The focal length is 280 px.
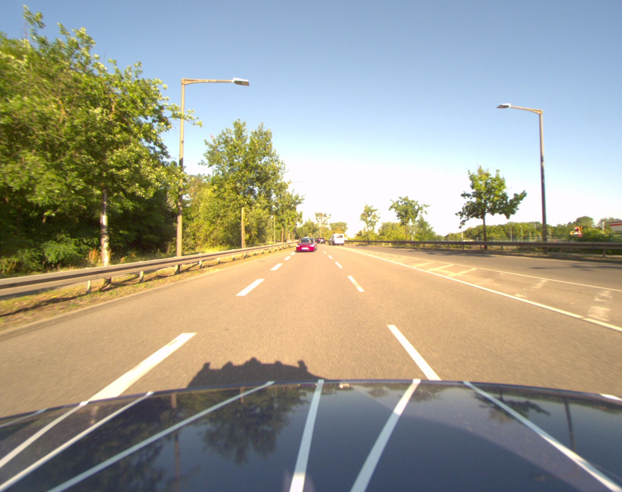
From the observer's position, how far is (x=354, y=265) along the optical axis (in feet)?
51.0

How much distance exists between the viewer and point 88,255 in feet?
47.6

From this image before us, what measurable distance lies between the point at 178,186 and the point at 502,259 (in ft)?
55.6

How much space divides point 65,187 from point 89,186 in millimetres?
734

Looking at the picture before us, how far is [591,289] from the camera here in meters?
7.50

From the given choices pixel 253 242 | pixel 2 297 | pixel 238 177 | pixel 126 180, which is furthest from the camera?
pixel 253 242

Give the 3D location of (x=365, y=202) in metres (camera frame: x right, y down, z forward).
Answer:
(8.89, -7.11, 45.51)

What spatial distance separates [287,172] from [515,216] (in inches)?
639

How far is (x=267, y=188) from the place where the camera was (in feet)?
66.0

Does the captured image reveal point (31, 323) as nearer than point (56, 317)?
Yes

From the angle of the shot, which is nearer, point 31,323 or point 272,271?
point 31,323

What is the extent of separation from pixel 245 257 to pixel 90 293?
11.9 m

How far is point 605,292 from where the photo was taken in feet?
23.0

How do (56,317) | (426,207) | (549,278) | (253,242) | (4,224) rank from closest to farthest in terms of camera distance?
(56,317)
(549,278)
(4,224)
(426,207)
(253,242)

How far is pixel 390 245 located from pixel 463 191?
1593 centimetres

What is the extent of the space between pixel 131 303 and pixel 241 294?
2.81 m

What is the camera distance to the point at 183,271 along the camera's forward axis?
13.5 metres

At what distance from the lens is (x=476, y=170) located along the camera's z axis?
2045 cm

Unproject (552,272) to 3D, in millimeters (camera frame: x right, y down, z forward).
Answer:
(9297, 1004, 10549)

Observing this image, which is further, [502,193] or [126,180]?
[502,193]

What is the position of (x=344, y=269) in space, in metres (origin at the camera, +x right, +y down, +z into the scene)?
(1.64, 1.15, 13.67)

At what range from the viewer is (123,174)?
840cm

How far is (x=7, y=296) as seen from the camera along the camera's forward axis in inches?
218
